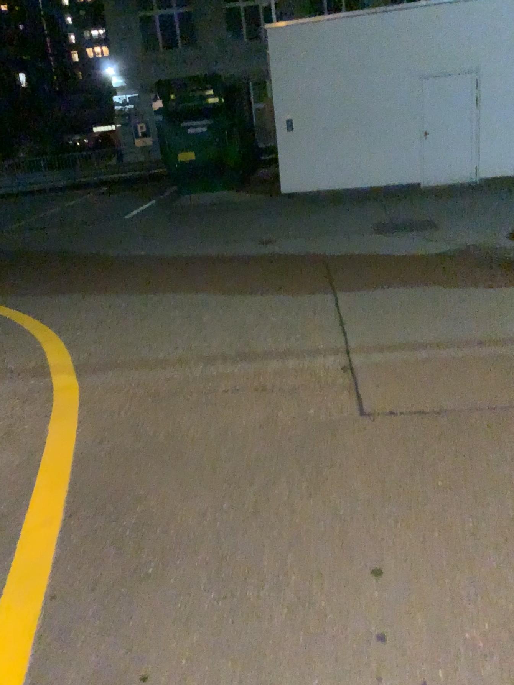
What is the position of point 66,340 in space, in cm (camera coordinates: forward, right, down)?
(482, -150, -2)

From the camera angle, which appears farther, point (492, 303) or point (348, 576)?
point (492, 303)

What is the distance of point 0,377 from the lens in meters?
4.24

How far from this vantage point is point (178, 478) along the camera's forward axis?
269 cm

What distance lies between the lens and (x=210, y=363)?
402cm

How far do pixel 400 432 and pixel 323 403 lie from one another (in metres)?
0.50

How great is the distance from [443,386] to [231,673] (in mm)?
2030

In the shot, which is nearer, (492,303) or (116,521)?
(116,521)

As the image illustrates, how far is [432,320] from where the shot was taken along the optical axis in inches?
174

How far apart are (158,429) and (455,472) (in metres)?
1.47

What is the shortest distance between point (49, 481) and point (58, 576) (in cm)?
70

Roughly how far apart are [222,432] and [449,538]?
1.27 metres

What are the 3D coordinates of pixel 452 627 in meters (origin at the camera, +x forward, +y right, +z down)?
(1.77, 0.56, 0.82)

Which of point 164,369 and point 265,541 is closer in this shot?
point 265,541

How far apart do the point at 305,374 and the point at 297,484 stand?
1181 millimetres

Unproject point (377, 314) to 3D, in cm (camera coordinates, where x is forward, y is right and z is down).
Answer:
(470, 92, -21)

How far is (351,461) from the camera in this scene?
8.74 ft

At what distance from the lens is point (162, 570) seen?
214cm

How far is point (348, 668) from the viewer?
5.55 feet

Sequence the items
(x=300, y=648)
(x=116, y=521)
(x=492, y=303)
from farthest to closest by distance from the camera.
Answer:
(x=492, y=303) → (x=116, y=521) → (x=300, y=648)

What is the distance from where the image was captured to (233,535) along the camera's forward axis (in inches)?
89.4

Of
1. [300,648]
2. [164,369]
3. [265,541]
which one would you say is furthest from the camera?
[164,369]

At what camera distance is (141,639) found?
1856mm
